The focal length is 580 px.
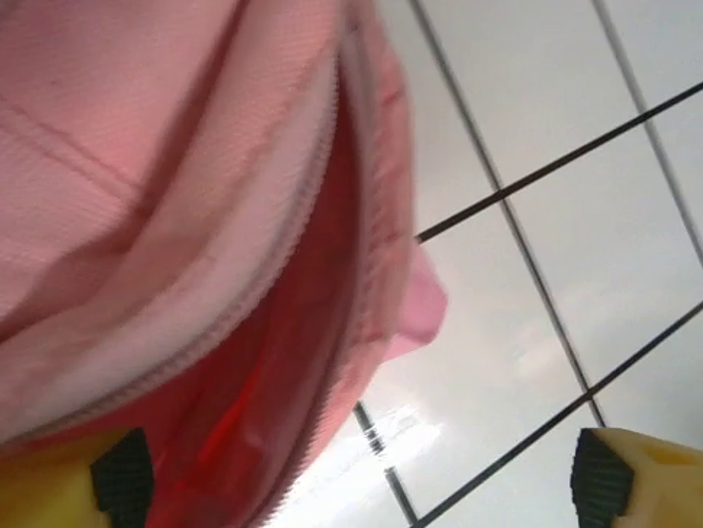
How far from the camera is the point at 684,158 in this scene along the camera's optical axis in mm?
292

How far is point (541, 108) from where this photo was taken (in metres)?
0.260

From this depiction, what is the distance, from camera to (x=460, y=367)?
0.237 metres

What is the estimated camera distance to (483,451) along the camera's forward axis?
23.9 cm

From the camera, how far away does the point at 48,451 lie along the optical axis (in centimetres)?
8.1

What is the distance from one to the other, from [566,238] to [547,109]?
60 mm

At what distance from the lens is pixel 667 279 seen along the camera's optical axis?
283 millimetres

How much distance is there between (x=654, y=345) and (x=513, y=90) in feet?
0.461

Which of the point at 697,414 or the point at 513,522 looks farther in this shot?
the point at 697,414

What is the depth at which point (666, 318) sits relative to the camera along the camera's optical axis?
0.281 metres

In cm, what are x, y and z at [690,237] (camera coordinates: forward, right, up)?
(29.2, 17.4, 1.4)

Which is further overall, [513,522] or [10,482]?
[513,522]

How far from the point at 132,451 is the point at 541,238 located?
207mm

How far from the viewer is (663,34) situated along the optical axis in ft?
0.957

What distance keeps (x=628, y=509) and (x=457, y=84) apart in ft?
0.649

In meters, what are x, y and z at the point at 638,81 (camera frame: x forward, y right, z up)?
(0.283, 0.144, 0.091)

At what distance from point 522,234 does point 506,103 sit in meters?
0.058

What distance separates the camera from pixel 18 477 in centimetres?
7.3

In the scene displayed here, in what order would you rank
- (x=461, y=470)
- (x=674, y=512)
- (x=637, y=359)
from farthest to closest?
(x=637, y=359), (x=461, y=470), (x=674, y=512)

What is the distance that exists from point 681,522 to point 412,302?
16.0cm

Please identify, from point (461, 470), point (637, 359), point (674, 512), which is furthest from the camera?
point (637, 359)

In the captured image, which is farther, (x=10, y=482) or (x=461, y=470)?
(x=461, y=470)

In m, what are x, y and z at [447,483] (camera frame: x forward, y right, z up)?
(0.232, 0.038, -0.088)
